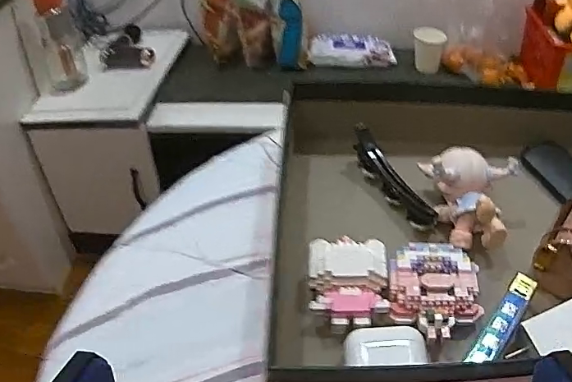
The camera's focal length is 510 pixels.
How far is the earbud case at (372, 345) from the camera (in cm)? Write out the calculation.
True span ~ 4.3 cm
Edges: (343, 347), (425, 344)
Apparent span = sqrt((425 - 343)**2 + (347 - 344)**2) = 82 px
Distance from the camera = focal length * true span / apparent span = 510 * 4.3 / 82 = 26.7 cm
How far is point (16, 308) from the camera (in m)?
1.121
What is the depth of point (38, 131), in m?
0.963
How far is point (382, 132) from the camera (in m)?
0.389
